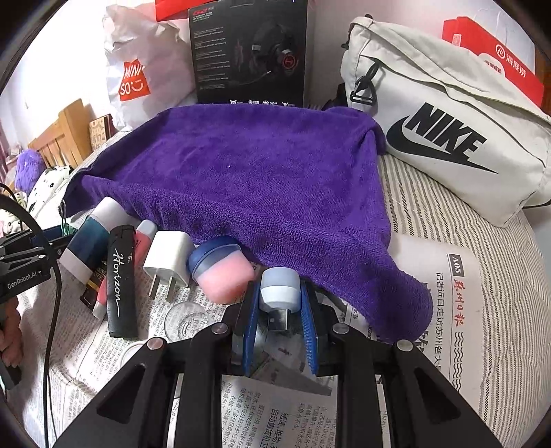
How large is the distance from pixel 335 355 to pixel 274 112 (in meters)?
0.287

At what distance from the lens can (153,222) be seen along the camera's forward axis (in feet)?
0.498

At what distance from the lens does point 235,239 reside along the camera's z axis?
0.439 ft

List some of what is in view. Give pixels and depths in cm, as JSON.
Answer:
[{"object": "pale-blue capped USB plug", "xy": [278, 288], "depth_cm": 10.8}]

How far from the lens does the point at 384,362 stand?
61mm

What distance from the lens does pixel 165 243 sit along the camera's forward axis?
0.122 metres

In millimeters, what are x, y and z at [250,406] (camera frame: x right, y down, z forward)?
(-16, 90, 83)

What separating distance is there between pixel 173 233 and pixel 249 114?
22.3cm

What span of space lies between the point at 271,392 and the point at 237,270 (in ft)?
0.237

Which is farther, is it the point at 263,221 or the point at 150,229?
the point at 150,229

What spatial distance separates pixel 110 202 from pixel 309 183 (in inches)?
7.20

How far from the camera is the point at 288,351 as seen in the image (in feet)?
0.346

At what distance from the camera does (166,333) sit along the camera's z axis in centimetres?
10.8

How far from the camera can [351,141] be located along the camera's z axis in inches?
8.74

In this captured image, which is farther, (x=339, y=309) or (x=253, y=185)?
(x=253, y=185)

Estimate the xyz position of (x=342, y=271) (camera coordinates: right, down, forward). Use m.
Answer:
(0.036, 0.021, 0.117)

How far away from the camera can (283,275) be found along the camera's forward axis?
0.114 meters

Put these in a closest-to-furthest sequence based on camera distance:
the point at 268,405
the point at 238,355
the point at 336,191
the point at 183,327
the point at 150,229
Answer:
the point at 238,355, the point at 268,405, the point at 183,327, the point at 150,229, the point at 336,191
